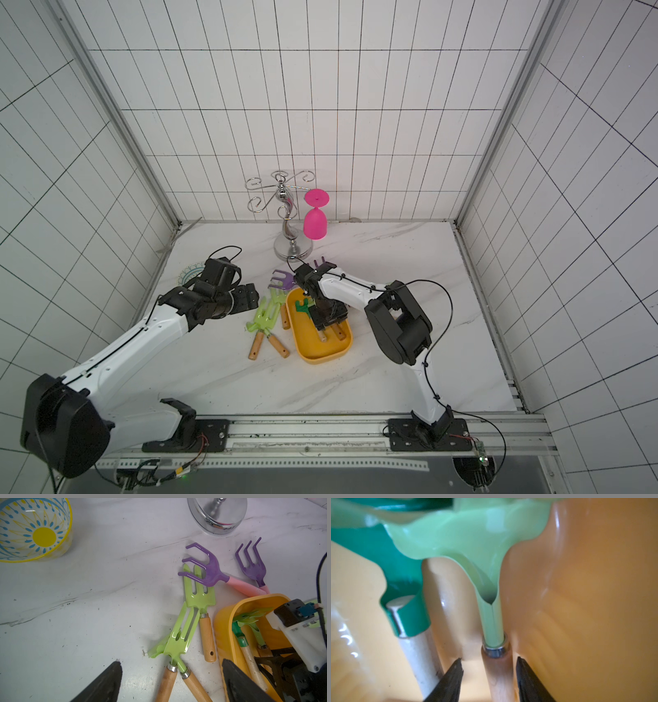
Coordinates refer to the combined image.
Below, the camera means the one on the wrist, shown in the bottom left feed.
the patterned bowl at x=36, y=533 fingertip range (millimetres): 273
